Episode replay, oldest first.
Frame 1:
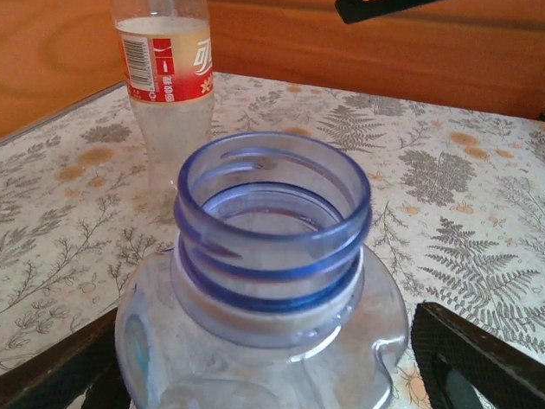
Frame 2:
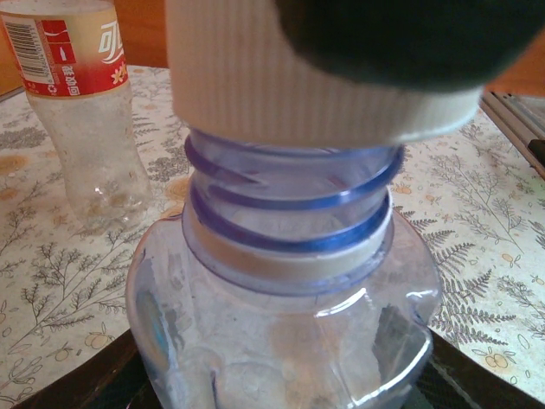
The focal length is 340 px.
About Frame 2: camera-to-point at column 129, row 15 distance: 62.4 cm.
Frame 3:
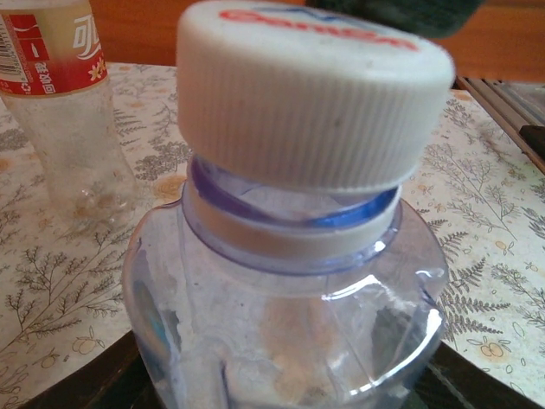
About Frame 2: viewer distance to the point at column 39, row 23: 17.4 cm.
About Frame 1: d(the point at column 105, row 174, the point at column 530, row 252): 42.7 cm.
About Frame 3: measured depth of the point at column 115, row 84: 52.7 cm.
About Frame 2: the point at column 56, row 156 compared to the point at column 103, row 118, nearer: The point at column 103, row 118.
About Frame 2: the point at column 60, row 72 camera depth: 19.0 cm.
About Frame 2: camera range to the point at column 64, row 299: 22.5 cm.
